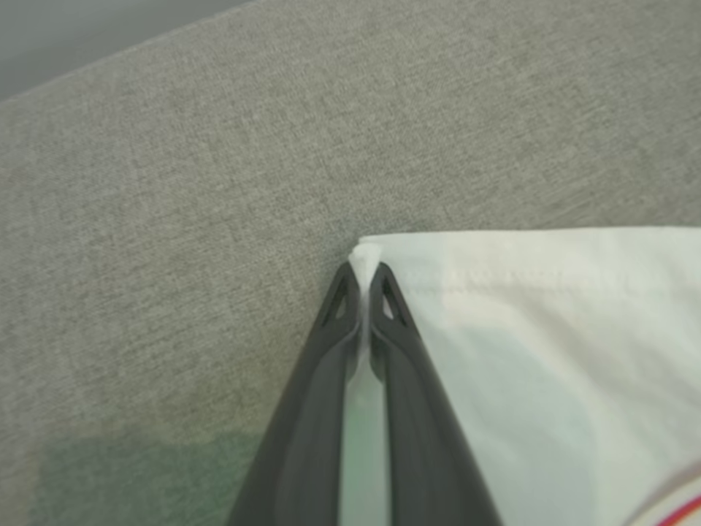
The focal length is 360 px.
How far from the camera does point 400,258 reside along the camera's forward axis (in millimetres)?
101

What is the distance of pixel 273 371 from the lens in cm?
9.5

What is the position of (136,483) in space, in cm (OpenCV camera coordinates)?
(-5.5, 5.7, 9.0)

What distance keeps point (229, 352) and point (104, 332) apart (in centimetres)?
3.5

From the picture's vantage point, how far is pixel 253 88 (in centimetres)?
10.9

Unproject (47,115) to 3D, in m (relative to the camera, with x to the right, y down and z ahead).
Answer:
(-0.097, -0.047, 0.109)

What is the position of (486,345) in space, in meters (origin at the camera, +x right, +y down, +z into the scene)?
(0.037, 0.023, 0.098)

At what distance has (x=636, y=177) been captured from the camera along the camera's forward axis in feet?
0.342

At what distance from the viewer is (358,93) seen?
0.356 feet

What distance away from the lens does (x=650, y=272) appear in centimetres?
10.1

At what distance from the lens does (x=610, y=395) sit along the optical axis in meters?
0.096

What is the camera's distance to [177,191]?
0.102 meters

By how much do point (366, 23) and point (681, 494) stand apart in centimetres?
16.7

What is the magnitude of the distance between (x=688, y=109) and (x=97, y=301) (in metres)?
0.190

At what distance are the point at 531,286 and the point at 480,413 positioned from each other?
0.124ft

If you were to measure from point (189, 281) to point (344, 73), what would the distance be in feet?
0.259

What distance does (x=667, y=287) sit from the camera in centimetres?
10.0

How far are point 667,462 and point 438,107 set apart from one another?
0.390 ft
